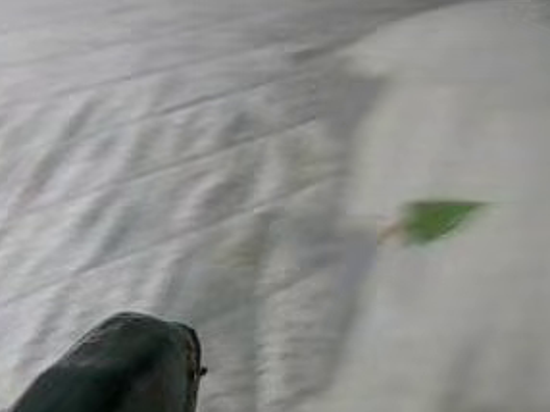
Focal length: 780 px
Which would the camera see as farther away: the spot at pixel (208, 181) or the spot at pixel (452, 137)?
the spot at pixel (208, 181)
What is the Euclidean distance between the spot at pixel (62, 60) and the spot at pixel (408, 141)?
21.7 inches
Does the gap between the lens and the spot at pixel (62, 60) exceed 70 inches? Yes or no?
no
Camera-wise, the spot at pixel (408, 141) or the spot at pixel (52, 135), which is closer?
the spot at pixel (408, 141)
